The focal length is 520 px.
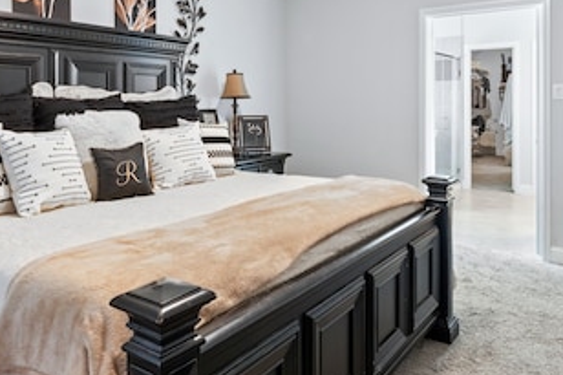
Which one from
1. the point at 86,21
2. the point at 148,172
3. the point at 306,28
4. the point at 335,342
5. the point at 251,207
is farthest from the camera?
the point at 306,28

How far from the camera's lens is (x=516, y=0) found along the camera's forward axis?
3822 mm

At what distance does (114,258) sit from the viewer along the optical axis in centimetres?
142

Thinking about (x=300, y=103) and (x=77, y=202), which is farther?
(x=300, y=103)

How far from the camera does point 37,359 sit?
1283mm

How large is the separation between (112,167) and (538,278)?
287cm

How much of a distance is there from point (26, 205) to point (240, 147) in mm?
2481

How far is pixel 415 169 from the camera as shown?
4.57m

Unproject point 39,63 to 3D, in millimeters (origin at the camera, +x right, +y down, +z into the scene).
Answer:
(-1415, -741, 3050)

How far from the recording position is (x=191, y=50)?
4.24m

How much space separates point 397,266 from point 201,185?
118 cm

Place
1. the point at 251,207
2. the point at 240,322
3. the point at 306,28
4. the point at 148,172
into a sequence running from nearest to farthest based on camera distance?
the point at 240,322 → the point at 251,207 → the point at 148,172 → the point at 306,28

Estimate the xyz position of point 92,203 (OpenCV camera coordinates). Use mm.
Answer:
(-820, 60, 2327)

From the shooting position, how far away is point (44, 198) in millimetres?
2158

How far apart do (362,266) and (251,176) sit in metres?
1.40

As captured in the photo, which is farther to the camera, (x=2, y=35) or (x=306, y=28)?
(x=306, y=28)

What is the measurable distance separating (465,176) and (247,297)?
21.2ft

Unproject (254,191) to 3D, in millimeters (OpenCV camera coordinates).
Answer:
(-126, 7, 2602)

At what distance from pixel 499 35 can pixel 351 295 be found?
20.0 ft

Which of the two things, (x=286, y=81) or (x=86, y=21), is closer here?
(x=86, y=21)

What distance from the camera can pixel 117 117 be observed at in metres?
2.77

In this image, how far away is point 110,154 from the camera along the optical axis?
249cm

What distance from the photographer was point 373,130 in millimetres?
4774
